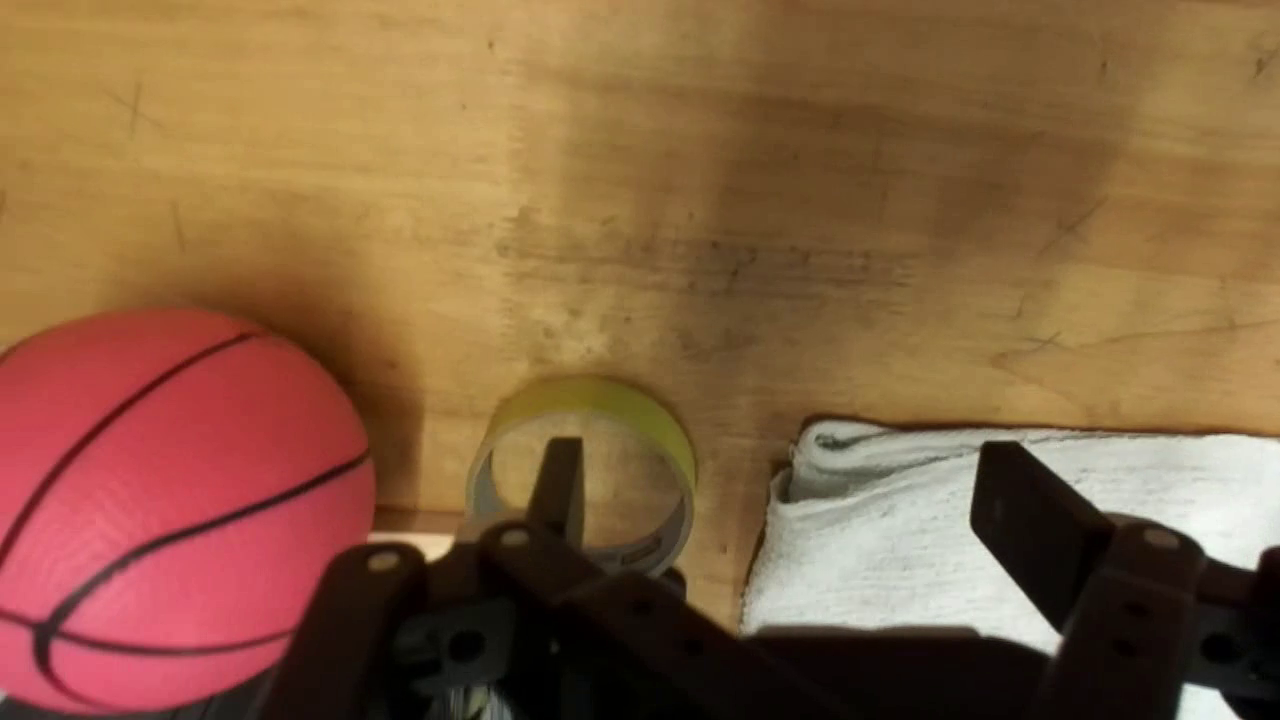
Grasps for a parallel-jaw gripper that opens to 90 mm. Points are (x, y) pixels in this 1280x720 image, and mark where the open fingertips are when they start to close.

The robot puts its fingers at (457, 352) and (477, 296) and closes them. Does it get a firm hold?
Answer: No

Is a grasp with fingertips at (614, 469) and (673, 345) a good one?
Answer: Yes

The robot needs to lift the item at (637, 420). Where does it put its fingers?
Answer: [[470, 434], [707, 490]]

